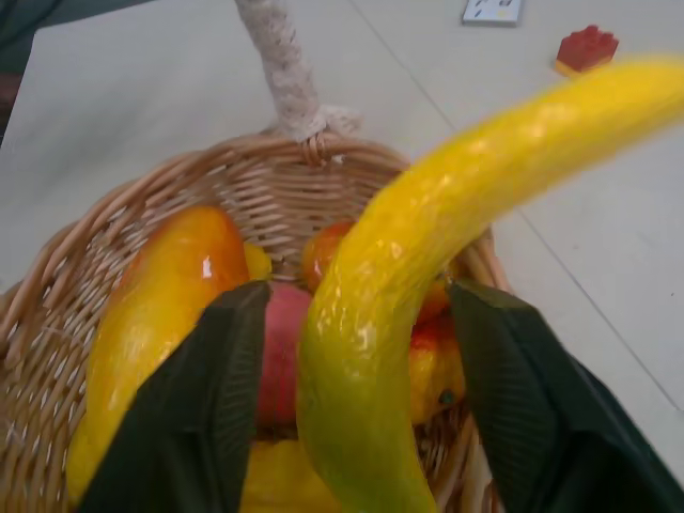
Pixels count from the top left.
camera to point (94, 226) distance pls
About 18.4 cm from the camera.
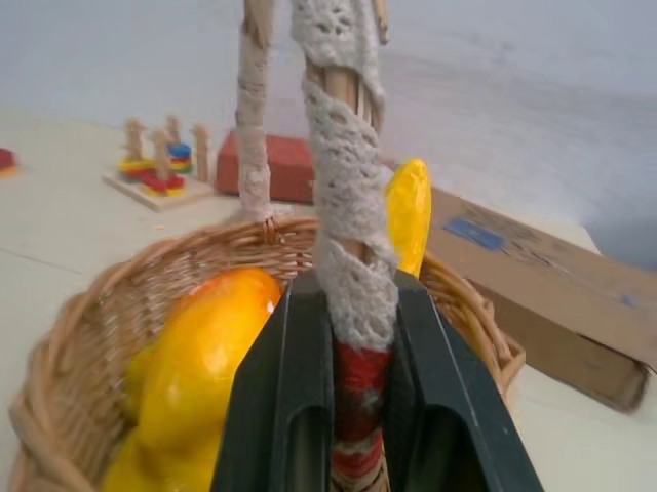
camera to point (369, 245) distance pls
About 6.5 cm from the camera.
